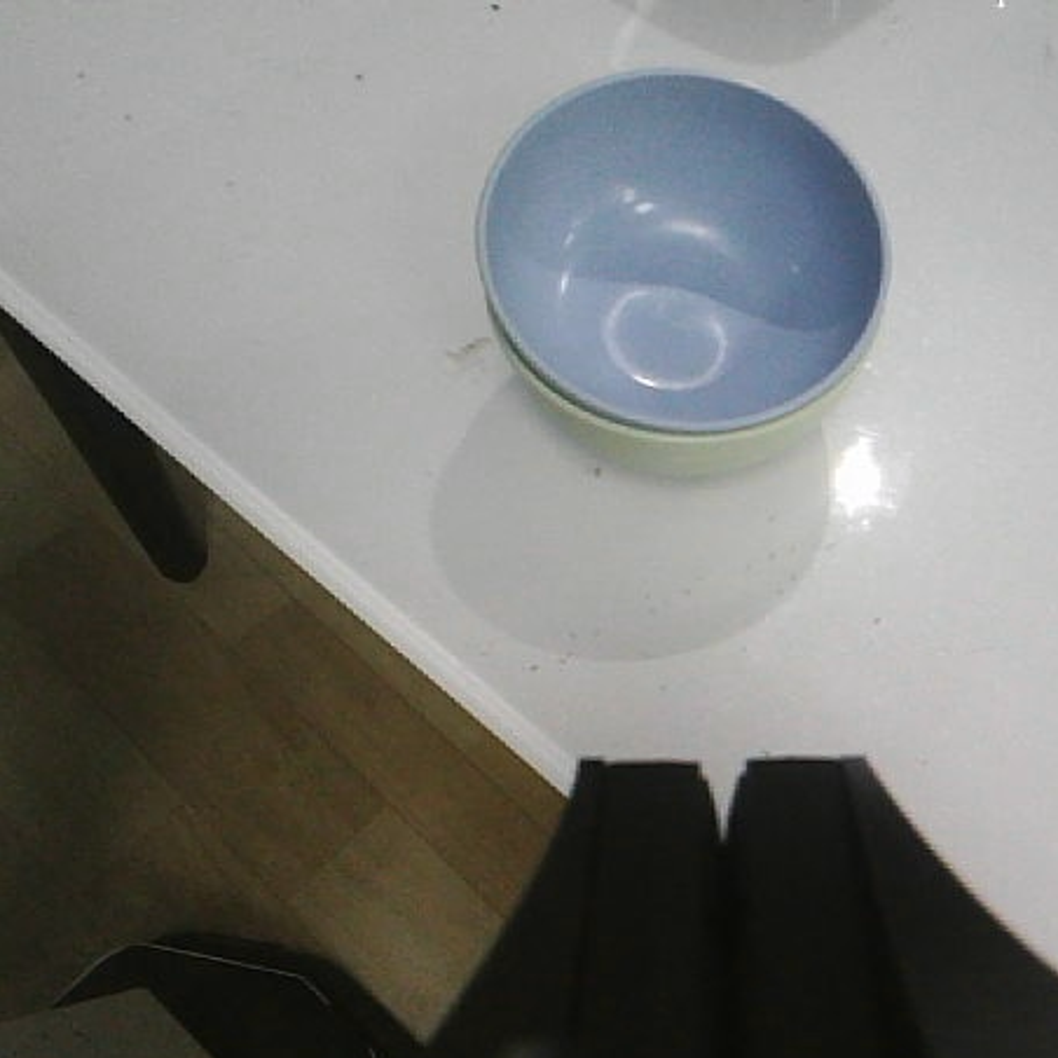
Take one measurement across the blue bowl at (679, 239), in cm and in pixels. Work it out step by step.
Physical span ≈ 13.3 cm
Edges: (481, 213), (880, 293)
Span in the image = √((880 - 481)² + (293 - 213)²) = 407 px
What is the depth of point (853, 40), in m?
0.54
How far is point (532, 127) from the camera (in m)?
0.38
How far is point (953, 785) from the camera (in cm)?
36.6
